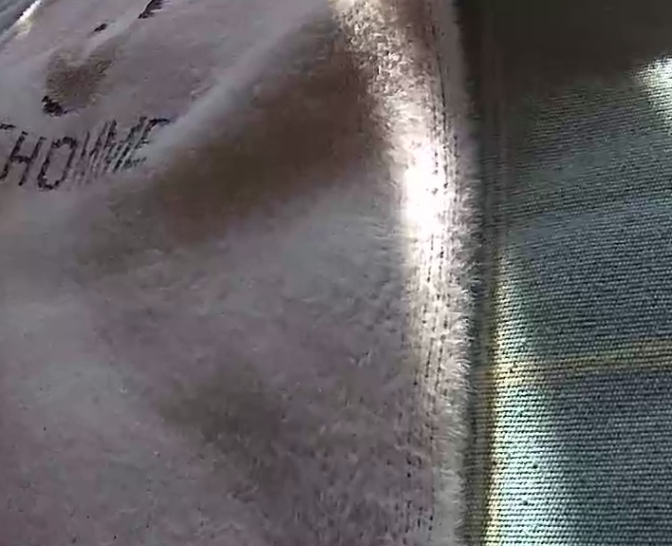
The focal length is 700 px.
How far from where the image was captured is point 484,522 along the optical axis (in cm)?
17.6

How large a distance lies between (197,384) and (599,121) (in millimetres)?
155

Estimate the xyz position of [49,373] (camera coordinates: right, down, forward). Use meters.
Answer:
(-0.108, 0.035, 0.251)

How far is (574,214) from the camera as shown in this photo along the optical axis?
0.205 meters

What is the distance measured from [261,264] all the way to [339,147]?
0.047m

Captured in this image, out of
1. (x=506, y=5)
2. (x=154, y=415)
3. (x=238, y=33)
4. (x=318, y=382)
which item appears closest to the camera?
(x=318, y=382)

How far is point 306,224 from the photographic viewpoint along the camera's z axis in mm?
230

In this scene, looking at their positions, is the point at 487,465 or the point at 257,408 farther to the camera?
the point at 257,408

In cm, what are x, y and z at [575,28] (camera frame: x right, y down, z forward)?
(8.5, -9.1, 23.4)

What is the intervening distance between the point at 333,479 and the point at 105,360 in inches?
4.09

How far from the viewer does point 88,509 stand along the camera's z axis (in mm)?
216

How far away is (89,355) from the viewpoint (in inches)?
9.80

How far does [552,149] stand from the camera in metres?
0.220

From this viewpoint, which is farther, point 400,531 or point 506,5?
point 506,5

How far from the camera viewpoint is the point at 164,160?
278 millimetres

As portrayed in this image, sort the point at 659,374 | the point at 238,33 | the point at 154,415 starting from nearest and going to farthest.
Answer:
1. the point at 659,374
2. the point at 154,415
3. the point at 238,33

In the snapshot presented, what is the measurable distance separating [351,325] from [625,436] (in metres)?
0.083

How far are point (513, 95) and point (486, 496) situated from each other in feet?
0.445

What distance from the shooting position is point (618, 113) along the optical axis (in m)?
0.212

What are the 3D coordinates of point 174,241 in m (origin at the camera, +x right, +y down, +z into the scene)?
(-0.059, -0.013, 0.257)

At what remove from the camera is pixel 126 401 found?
23.3 cm

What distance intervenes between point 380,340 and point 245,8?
19.6cm
